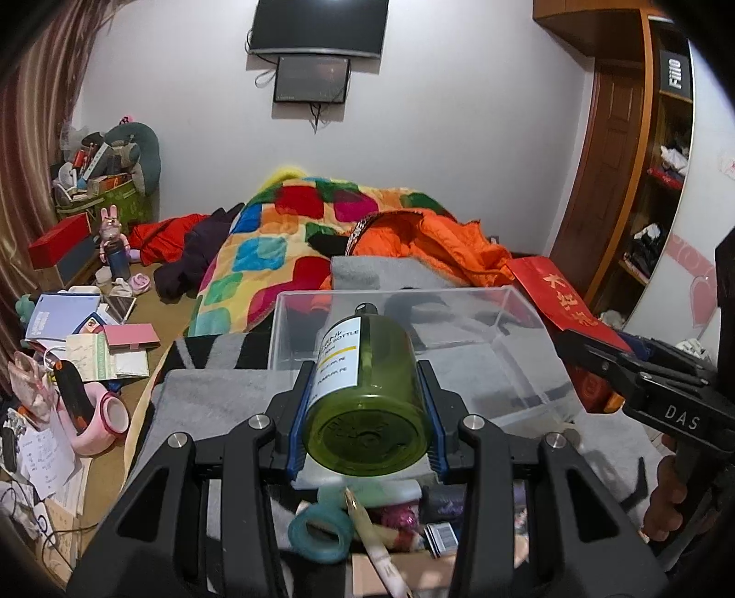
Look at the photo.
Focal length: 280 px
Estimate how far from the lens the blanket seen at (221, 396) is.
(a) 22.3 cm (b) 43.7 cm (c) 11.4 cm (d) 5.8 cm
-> a
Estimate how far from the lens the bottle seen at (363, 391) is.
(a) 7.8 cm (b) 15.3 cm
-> a
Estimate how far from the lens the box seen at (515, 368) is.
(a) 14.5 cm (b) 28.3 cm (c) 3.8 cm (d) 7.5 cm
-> b
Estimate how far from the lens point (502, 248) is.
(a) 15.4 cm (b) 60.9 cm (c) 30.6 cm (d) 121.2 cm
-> b
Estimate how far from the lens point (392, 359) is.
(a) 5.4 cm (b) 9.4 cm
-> b
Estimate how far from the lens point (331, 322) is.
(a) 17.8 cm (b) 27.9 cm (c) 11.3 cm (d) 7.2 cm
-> b
